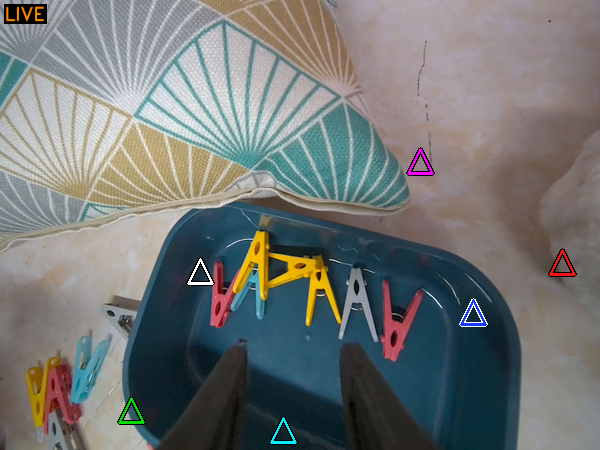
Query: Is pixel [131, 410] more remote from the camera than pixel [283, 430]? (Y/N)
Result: N
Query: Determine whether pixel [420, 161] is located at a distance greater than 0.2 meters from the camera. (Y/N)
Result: Y
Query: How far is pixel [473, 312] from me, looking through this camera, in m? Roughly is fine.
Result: 0.18 meters
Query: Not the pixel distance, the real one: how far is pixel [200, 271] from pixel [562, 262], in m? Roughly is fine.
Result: 0.27 meters
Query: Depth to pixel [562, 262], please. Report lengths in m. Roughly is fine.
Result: 0.16 meters
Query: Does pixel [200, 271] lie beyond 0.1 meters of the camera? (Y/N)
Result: Y
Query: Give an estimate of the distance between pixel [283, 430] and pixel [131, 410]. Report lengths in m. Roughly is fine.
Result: 0.12 meters
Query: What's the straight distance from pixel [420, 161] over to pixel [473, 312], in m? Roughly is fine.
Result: 0.13 meters
